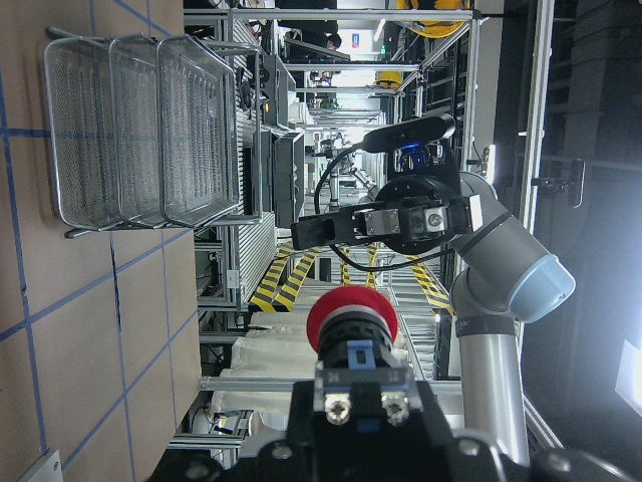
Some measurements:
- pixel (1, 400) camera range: 0.56 m.
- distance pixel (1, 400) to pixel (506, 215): 0.63 m.
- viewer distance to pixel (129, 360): 0.91 m.
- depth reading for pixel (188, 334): 1.26 m.
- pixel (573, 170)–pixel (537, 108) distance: 0.19 m.
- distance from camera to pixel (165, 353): 1.10 m.
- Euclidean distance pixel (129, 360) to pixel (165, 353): 0.19 m.
